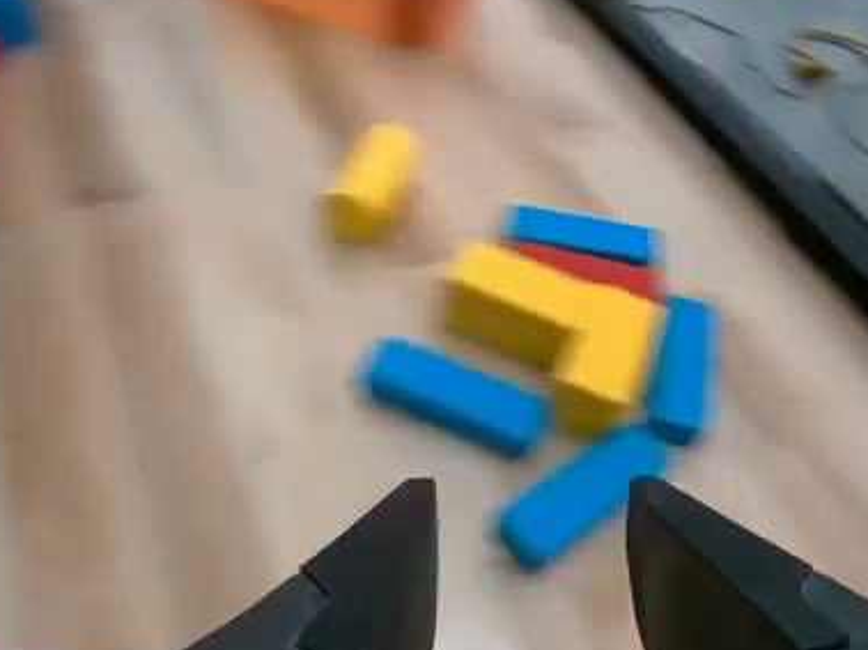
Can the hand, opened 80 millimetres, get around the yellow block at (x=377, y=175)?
yep

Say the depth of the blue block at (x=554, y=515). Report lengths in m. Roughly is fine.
Estimated at 0.28 metres.

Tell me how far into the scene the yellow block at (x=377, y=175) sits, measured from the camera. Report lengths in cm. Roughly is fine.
36 centimetres.

